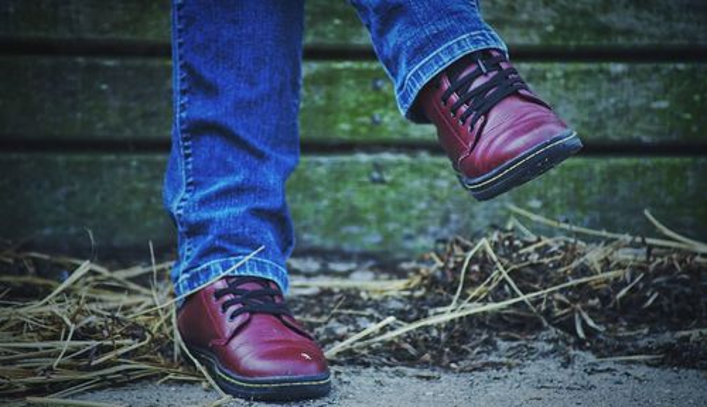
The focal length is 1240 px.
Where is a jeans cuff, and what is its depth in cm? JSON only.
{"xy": [231, 270], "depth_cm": 168.1}
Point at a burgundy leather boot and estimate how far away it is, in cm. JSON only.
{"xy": [494, 125], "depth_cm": 155.5}
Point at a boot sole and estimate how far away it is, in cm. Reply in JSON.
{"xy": [263, 385], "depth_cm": 155.9}
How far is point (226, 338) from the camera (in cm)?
163.2
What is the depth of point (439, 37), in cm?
155.5
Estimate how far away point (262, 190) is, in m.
1.731
